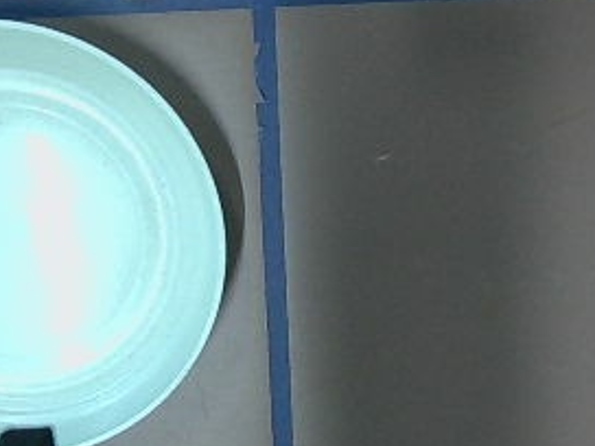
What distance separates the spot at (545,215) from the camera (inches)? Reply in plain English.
In this image, the depth of the spot at (545,215) is roughly 18.3 inches.
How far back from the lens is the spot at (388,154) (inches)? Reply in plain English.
The camera sees the spot at (388,154) at a depth of 18.0 inches.
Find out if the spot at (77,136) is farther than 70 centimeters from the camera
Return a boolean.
false
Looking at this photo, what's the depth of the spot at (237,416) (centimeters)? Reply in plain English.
The spot at (237,416) sits 48.8 centimeters from the camera.
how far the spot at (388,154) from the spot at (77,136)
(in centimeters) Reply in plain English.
In the real scene, the spot at (388,154) and the spot at (77,136) are separated by 13.7 centimeters, point to point.
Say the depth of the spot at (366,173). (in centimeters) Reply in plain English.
In camera coordinates, the spot at (366,173) has a depth of 46.0 centimeters.
